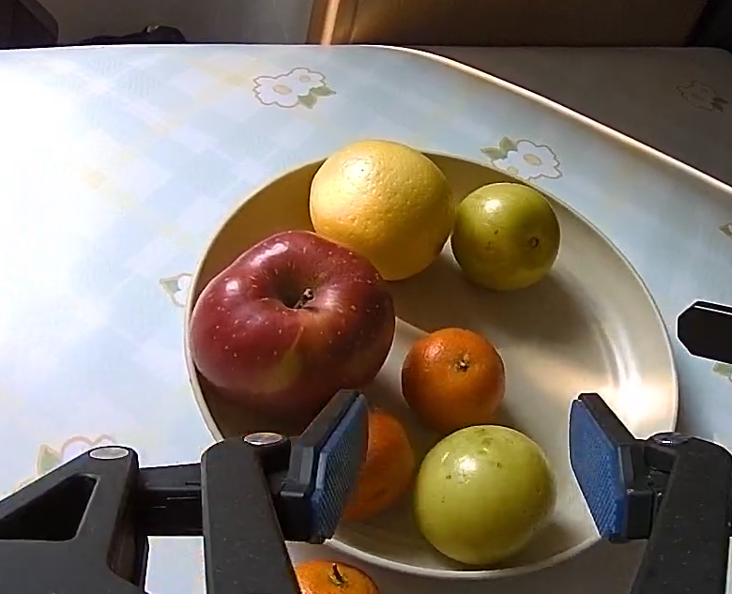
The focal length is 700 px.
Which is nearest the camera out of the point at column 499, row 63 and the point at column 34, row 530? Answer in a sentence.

Between the point at column 34, row 530 and the point at column 499, row 63, the nearer to the camera turns out to be the point at column 34, row 530.

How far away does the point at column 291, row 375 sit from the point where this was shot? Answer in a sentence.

The distance from the camera to the point at column 291, row 375 comes out to 21.3 cm.

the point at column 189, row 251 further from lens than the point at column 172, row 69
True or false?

False.

